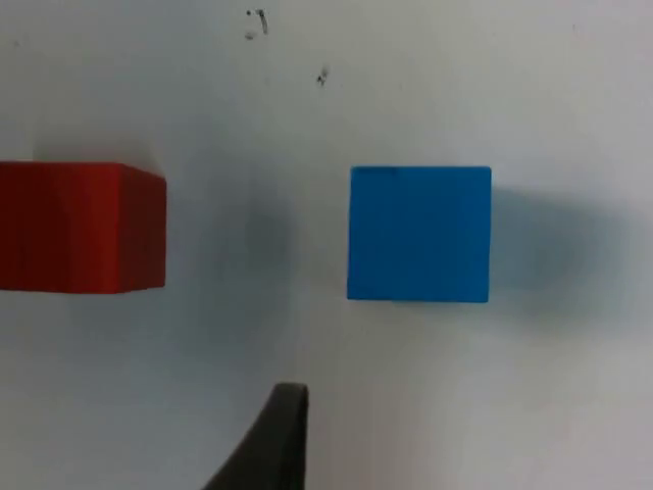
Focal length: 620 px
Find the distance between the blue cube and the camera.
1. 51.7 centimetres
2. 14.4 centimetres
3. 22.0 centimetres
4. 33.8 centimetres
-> 3. 22.0 centimetres
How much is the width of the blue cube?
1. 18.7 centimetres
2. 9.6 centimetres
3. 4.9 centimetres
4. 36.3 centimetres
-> 3. 4.9 centimetres
